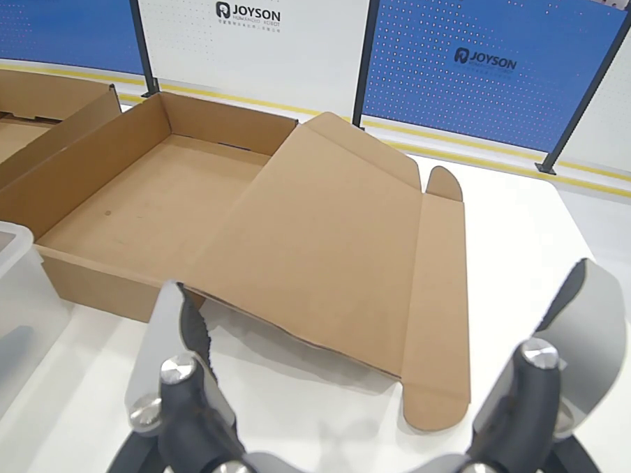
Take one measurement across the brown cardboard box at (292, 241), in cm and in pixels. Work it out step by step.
Actual size ≈ 48.4 cm
Endpoints: (57, 154), (466, 305)
Size in pixels = √((466 - 57)² + (305 - 154)²) = 436 px
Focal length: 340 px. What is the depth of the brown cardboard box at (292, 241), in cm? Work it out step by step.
Distance from the camera = focal length · actual size / size in pixels = 340 · 48.4 / 436 = 37.7 cm
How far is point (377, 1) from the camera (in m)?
1.890
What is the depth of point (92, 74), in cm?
228.5
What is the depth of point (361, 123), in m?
2.422
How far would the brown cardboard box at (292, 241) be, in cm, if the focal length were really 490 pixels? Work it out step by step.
Distance from the camera = focal length · actual size / size in pixels = 490 · 48.4 / 436 = 54.4 cm
